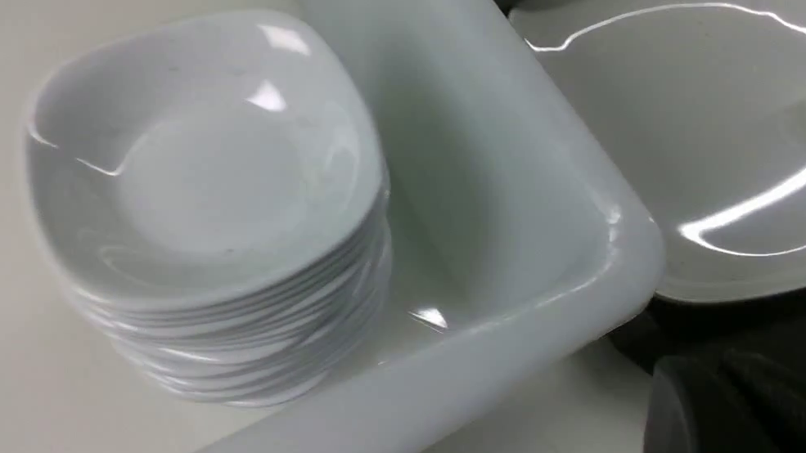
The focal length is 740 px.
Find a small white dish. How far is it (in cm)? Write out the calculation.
Pixel: (204, 163)
Opposite edges: (35, 215), (366, 110)
Size in pixels = sqrt((366 - 35)**2 + (215 - 110)**2) = 347 px
True size ~ 12.7 cm
Depth = focal length * true size / size in pixels = 740 * 12.7 / 347 = 27.1 cm
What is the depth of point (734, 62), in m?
0.491
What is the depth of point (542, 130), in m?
0.283
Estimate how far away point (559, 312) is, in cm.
24.9
